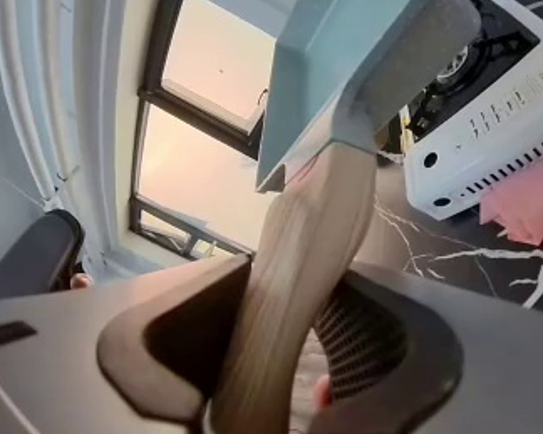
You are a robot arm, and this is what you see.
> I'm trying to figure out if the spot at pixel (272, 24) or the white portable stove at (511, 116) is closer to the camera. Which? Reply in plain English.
The white portable stove at (511, 116), it seems.
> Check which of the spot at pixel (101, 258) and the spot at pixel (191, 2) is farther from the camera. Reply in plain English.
Probably the spot at pixel (101, 258).
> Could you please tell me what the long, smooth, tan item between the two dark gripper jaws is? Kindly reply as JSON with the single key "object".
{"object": "wooden handle"}
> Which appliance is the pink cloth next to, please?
The white portable stove
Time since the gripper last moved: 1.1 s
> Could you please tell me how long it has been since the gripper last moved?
1.1 s
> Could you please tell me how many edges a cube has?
12 edges
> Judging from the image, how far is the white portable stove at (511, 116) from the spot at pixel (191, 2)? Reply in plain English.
4.9 ft or so.
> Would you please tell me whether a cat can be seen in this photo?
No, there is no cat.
